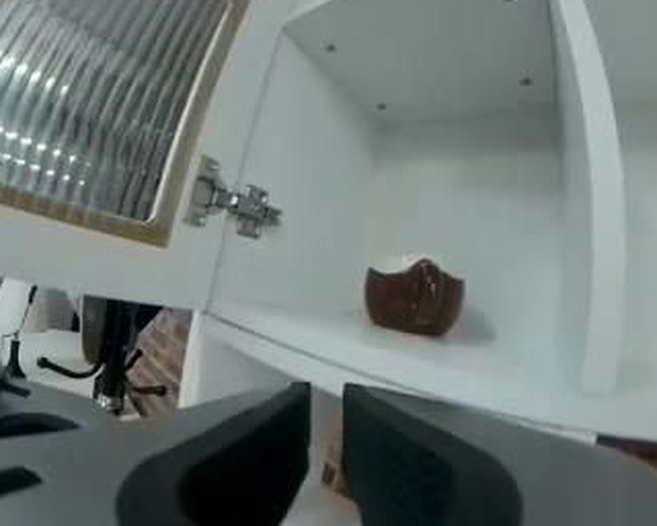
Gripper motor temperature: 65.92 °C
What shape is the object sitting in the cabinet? It is rounded like a small bowl, with a wavy, pointed rim.
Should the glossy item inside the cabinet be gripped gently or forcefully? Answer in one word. Gently
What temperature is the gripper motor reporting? 65.92 °C
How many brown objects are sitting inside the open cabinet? There is one brown object inside the cabinet.
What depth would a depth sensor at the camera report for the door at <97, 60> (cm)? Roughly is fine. roughly 17 centimetres
